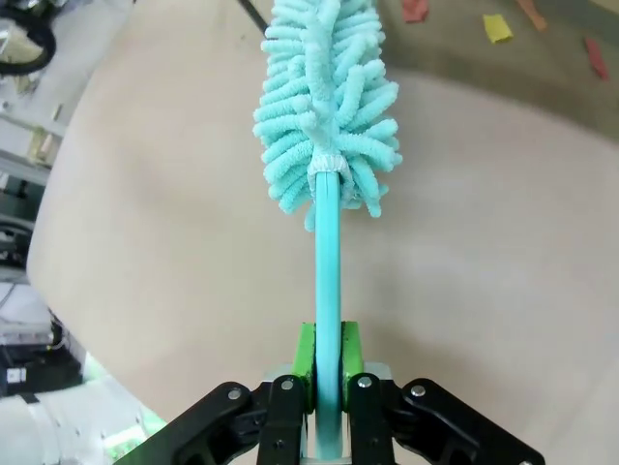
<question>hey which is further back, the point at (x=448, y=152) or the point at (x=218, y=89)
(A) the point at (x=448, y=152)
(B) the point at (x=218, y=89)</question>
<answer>B</answer>
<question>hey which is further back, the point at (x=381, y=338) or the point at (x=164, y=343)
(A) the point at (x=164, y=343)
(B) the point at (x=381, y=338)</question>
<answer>A</answer>
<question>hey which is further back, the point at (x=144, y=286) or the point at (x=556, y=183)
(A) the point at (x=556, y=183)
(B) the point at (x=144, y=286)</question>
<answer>B</answer>
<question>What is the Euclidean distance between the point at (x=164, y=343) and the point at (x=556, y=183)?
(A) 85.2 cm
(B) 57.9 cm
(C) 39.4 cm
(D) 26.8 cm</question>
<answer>C</answer>
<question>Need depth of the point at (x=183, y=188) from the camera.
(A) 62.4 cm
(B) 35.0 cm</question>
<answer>B</answer>
